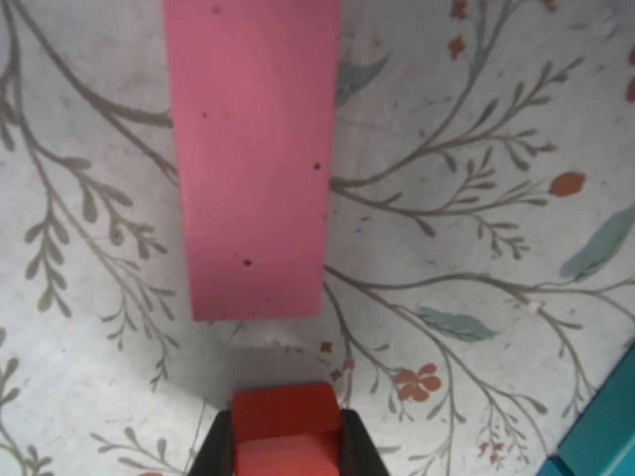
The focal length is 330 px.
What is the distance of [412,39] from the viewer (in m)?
0.07

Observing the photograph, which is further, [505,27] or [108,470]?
[108,470]

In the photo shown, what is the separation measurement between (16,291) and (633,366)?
0.586 ft

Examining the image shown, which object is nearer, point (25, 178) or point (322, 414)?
point (25, 178)

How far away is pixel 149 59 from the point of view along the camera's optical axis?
0.205 ft

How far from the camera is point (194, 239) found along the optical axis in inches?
2.46

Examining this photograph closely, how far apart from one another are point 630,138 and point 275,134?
3.58 inches

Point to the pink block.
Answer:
(252, 147)

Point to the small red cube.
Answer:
(285, 457)

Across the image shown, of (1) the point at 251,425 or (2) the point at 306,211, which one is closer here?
(2) the point at 306,211

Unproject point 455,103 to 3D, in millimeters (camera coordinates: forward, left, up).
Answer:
(80, -31, 28)

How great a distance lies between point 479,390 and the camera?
0.12m

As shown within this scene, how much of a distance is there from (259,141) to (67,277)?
2.25 inches

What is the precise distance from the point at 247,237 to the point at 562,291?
0.311ft

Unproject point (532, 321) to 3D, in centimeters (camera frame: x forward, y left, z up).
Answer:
(10.8, -6.4, -2.4)

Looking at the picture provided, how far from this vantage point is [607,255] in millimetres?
104

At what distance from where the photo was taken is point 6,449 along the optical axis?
0.09m

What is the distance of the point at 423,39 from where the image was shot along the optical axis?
73 mm

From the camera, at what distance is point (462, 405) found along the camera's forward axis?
0.12 meters
